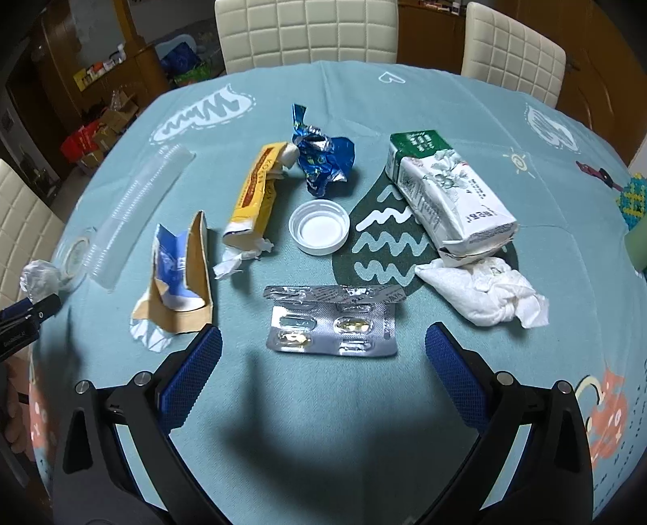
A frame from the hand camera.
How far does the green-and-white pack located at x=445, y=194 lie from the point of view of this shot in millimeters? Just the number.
134
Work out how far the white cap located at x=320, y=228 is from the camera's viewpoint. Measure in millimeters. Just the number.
172
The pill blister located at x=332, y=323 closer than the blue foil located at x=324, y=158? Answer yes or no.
Yes
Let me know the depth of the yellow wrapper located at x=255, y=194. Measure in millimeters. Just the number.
151
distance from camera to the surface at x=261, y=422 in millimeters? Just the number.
117
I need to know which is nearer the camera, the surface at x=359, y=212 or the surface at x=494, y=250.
surface at x=494, y=250
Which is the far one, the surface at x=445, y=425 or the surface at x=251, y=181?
surface at x=251, y=181
